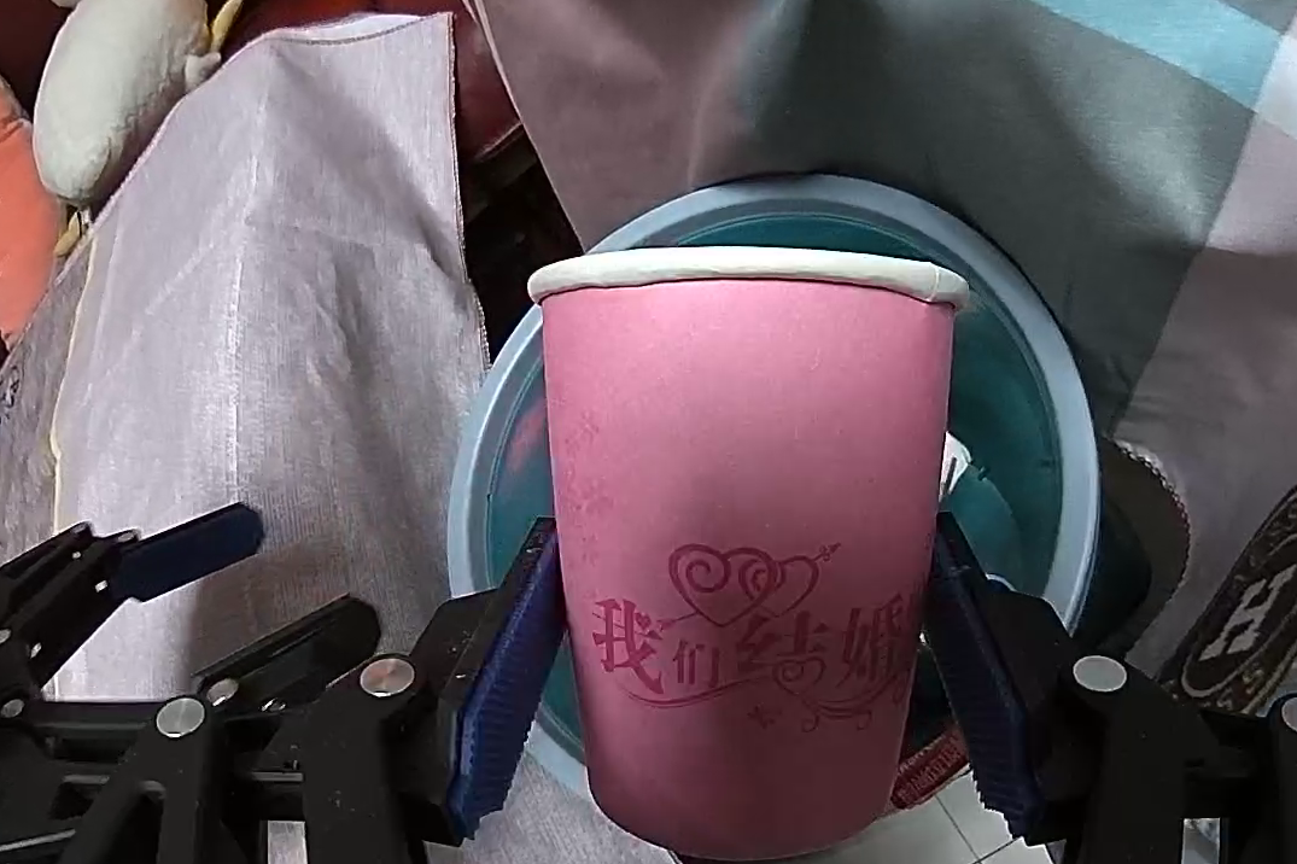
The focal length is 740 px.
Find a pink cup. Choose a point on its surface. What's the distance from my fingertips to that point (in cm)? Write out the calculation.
Where the fingertips would meet: pixel (751, 550), depth ≈ 12.9 cm
Pink cup: pixel (745, 409), depth ≈ 8.6 cm
Ahead = object depth − fingertip depth = 8.6 − 12.9 = -4.3 cm
Right of the fingertips ≈ -0.1 cm
Down from the fingertips ≈ -2.9 cm
Total distance = √(ahead² + right² + down²) = √((-4.3)² + (-0.1)² + (-2.9)²) = 5.2 cm
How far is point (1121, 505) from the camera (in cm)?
25.0
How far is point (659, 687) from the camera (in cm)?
9.1
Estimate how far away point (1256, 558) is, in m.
0.161
